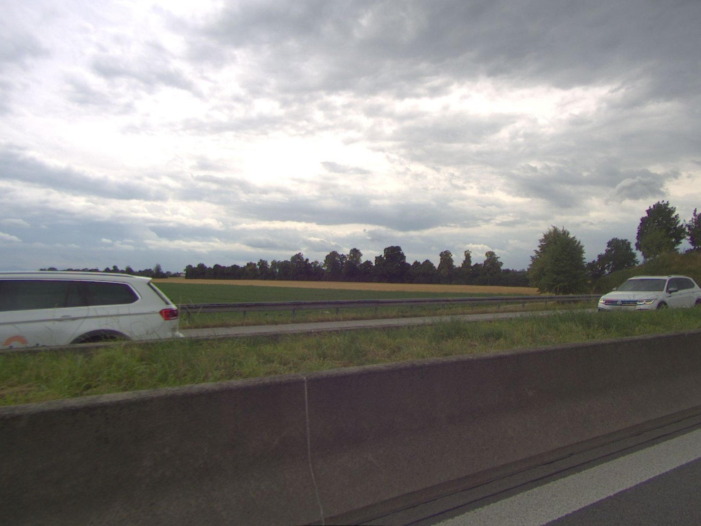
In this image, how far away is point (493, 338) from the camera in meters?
4.47

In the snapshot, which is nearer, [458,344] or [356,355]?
[356,355]

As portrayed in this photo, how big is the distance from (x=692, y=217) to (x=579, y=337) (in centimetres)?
6529

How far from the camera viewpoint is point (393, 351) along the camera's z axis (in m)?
3.76

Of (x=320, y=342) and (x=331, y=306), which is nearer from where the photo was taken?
(x=320, y=342)

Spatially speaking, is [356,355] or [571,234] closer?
[356,355]

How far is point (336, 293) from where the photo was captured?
7.19 m

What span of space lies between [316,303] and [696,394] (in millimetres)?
4946

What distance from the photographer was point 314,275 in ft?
23.5

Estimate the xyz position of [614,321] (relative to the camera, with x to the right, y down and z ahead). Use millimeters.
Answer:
(3531, 758, 5840)

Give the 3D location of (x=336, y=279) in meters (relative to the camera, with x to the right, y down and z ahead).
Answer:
(-0.26, 0.28, 7.43)

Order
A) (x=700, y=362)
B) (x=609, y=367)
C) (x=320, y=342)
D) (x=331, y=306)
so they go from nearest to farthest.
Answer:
(x=320, y=342) → (x=609, y=367) → (x=700, y=362) → (x=331, y=306)

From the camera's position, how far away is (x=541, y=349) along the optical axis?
3.87 meters

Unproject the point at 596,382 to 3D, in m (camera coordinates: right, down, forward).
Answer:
(2.39, 1.11, 4.22)

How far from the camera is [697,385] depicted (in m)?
5.05

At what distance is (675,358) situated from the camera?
503 cm

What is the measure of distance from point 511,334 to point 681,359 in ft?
7.21

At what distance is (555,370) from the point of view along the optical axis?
12.7 ft

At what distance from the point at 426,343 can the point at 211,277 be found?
150 inches

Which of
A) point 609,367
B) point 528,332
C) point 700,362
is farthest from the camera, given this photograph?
point 700,362

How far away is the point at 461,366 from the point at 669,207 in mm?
71222

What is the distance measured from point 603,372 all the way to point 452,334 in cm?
147

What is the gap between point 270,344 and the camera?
383cm
